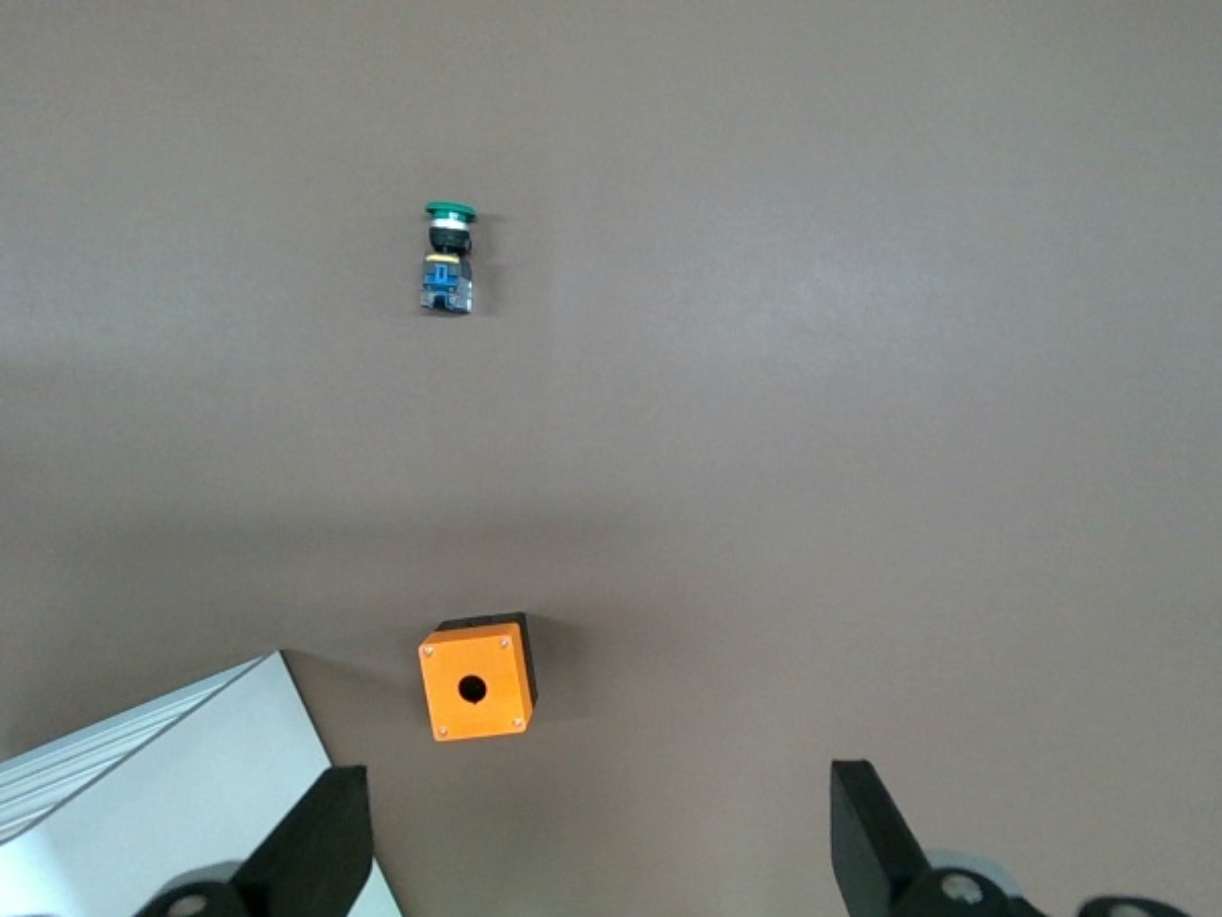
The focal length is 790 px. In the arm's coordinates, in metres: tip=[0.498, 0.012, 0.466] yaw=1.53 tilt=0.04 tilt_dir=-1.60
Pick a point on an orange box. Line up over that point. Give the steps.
Orange box: at (478, 673)
Where the gripper would land: (658, 494)
Gap right in the picture ≈ -0.136 m
Gap up in the picture ≈ -0.126 m
Picture right, in the arm's axes = (cos(yaw), sin(yaw)) = (cos(1.53), sin(1.53)) = (0.041, 0.999)
Picture up, in the arm's axes = (-sin(yaw), cos(yaw)) = (-0.999, 0.041)
Move = gap right × picture right + gap up × picture up = -0.136 × (0.041, 0.999) + (-0.126) × (-0.999, 0.041) = (0.120, -0.141) m
Target = tip + move = (0.498, 0.012) + (0.120, -0.141) = (0.618, -0.129) m
Distance to move = √(0.120² + (-0.141)²) = 0.185 m
Lined up before the move (within 0.02 m)? 0.185 ≥ 0.02, so no
